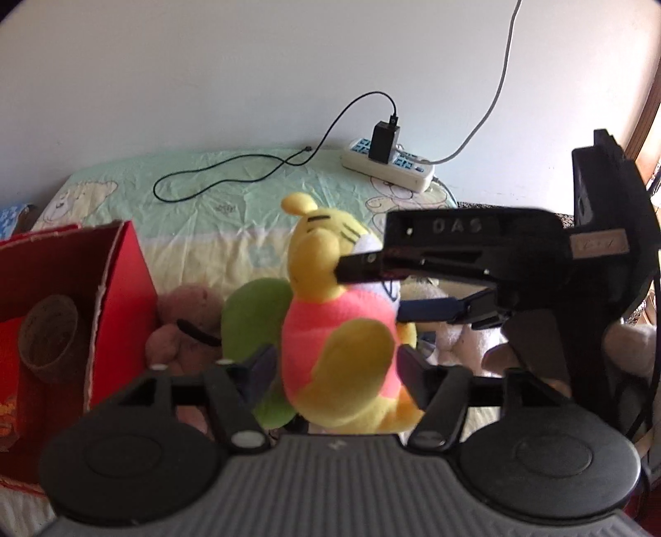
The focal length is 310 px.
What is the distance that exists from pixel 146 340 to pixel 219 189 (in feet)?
0.956

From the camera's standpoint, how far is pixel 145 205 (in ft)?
1.234

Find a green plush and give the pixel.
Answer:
(252,326)

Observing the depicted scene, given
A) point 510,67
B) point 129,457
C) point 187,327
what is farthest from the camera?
point 510,67

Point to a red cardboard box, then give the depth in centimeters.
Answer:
[120,297], 15.4 centimeters

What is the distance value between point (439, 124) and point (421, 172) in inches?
7.71

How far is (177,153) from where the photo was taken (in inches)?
18.89

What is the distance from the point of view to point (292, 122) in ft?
1.675

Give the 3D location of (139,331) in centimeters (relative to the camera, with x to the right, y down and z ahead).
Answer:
(-14.5, 4.0, 18.5)

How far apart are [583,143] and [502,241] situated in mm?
1064

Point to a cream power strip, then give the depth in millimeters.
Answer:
(390, 167), 485 millimeters

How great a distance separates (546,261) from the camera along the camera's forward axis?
0.085 meters

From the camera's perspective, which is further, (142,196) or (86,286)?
(142,196)

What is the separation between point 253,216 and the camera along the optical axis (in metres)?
0.389

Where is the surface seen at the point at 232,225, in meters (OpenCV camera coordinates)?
(-0.137, -0.063, 0.371)

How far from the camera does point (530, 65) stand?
492mm

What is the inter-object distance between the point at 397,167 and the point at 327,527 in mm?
510

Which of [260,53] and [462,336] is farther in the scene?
[260,53]

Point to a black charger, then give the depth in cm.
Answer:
(384, 142), 45.4 cm

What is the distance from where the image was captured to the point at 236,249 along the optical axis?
1.125ft

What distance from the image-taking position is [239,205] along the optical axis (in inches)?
15.88
